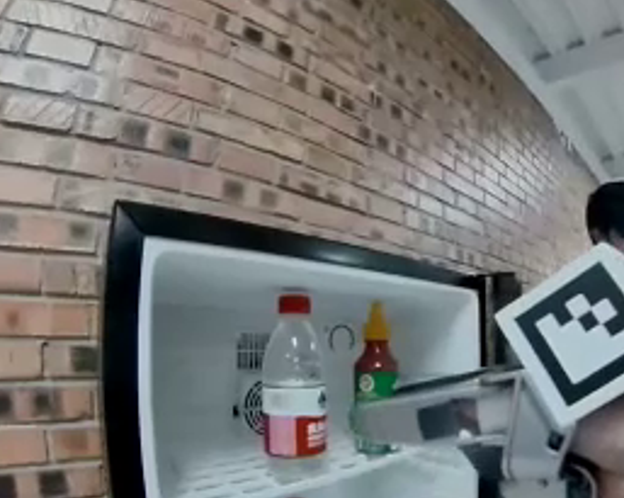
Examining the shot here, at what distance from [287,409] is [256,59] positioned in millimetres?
729

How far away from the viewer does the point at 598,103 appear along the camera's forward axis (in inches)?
84.24

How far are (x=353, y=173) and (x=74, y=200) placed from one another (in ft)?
1.885

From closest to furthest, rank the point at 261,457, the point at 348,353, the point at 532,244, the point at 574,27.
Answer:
1. the point at 261,457
2. the point at 348,353
3. the point at 532,244
4. the point at 574,27

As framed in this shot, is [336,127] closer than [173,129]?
No

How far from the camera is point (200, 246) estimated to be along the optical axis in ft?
0.874

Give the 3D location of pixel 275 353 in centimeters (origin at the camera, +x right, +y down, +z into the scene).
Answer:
(-3.7, 9.7, 34.2)

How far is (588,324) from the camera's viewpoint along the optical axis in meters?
0.131

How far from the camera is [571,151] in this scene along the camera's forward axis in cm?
204.9

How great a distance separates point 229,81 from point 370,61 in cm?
43.7

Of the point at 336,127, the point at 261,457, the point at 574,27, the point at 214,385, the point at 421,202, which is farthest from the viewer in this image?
the point at 574,27

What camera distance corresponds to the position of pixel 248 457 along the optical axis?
0.384 m

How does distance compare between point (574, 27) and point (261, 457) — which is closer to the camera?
point (261, 457)

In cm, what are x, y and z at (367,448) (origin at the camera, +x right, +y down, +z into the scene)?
(5.6, 22.4, 37.2)

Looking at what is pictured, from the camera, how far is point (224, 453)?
1.341ft

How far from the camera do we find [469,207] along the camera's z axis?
3.821 feet

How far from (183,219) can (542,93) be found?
2.295 m

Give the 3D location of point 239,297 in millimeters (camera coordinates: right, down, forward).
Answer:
(-83, 53, 419)

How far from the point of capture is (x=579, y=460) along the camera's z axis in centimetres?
13.1

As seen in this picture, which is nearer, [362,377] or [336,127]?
[362,377]

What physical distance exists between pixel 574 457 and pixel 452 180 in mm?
1095

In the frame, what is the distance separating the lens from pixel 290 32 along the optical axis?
2.790 feet

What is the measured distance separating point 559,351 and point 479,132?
1.346m
